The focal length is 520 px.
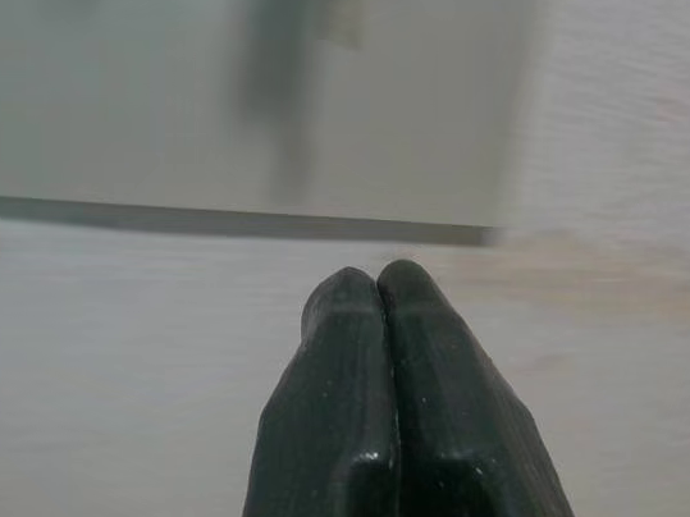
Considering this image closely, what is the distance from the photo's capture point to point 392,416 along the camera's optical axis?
0.063 metres

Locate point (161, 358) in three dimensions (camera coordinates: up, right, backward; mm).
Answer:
(-42, -78, -218)

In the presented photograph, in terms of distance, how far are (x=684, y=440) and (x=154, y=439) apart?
240mm

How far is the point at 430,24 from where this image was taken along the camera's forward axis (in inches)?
6.46

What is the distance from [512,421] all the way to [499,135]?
5.38 inches

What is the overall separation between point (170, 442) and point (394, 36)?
19.5 centimetres

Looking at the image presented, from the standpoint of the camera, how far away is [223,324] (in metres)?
0.211

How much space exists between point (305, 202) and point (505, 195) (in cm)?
7.2

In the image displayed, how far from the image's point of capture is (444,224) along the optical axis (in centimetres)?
19.4

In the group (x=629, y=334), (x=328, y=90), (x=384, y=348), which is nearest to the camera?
(x=384, y=348)

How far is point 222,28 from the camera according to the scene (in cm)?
16.5

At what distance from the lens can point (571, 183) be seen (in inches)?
7.48

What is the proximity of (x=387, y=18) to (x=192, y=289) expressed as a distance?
0.122 meters

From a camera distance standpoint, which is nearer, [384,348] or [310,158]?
[384,348]

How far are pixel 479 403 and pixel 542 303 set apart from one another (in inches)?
6.33

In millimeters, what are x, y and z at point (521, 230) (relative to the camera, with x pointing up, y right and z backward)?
(10, 66, -197)

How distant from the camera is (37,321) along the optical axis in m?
0.211

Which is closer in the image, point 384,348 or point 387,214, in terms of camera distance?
point 384,348

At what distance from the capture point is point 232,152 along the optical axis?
0.595 feet

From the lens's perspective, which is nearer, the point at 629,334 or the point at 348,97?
the point at 348,97

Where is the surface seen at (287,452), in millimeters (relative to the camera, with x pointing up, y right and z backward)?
(-22, -6, -58)

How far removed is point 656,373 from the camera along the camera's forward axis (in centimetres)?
22.6

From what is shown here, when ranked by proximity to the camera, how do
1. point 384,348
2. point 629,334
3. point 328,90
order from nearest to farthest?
point 384,348 < point 328,90 < point 629,334
